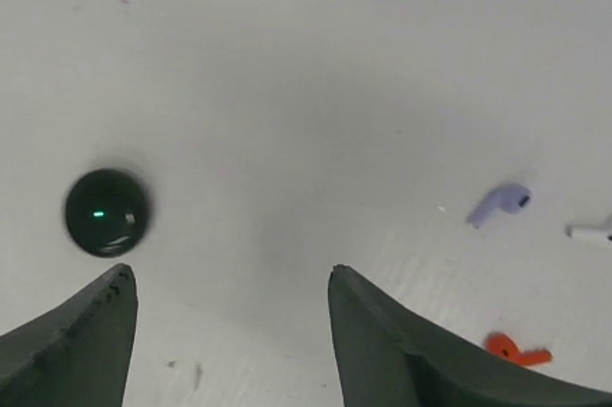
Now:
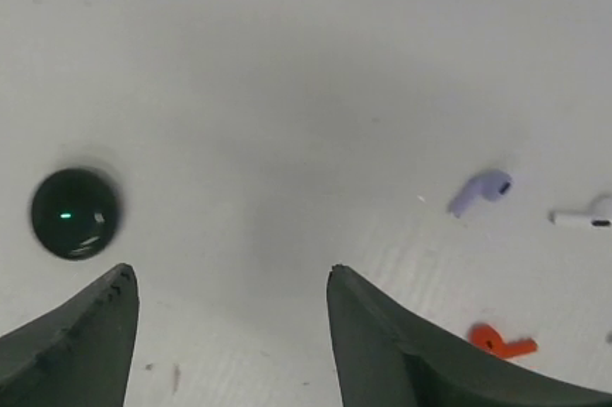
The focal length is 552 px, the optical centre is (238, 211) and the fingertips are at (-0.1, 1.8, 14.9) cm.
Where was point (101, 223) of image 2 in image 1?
[131, 223]
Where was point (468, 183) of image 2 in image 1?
[487, 196]
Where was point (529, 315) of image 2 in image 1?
[544, 326]
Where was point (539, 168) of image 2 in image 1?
[556, 184]
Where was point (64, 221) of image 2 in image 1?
[96, 219]
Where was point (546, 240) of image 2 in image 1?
[563, 254]
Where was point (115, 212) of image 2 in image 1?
[145, 213]
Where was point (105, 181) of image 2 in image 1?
[137, 182]
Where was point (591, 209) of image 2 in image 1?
[608, 225]
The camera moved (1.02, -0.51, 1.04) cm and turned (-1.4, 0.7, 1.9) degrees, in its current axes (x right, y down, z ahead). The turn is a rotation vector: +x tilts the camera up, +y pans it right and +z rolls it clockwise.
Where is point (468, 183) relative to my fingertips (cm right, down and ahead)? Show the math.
In image 1: (487, 196)
Lens distortion: small, but the shift is too small to rely on once the turn is undone
Depth by eye ≈ 27.8 cm
Right of the camera = (x - centre x) * depth / focal length = (468 - 238) * 27.8 / 552 = 11.6 cm
Down from the camera = (y - centre y) * depth / focal length = (183 - 211) * 27.8 / 552 = -1.4 cm
Offset = (right, down, depth) - fingertips = (11.6, -1.4, 27.8) - (-0.1, 1.8, 14.9) = (11.7, -3.2, 12.9) cm
If I closed now, would that point be between the fingertips? no
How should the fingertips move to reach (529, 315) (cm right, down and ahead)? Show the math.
In image 1: (544, 326)
Lens distortion: small
Corrected for the turn = (544, 326) rotated by (1.4, -0.7, -1.9) degrees = (537, 301)
Parallax in y = 301 - 315 = -14 px
Pixels from centre = 301 - 211 = 90 px
Depth = (focal length * move down - pixels from centre * move ahead) / parallax = (552 * (-0.51) - 90 * 1.04) / (-14) = (-281.52 - 93.6) / (-14) = -375.12 / (-14) = 26.8 cm
Right of the camera = (x - centre x) * depth / focal length = (529 - 238) * 26.8 / 552 = 14.1 cm
Down from the camera = (y - centre y) * depth / focal length = (315 - 211) * 26.8 / 552 = 5.0 cm
Offset = (right, down, depth) - fingertips = (14.1, 5.0, 26.8) - (-0.1, 1.8, 14.9) = (14.2, 3.2, 11.9) cm
If I closed now, would that point be between the fingertips? no
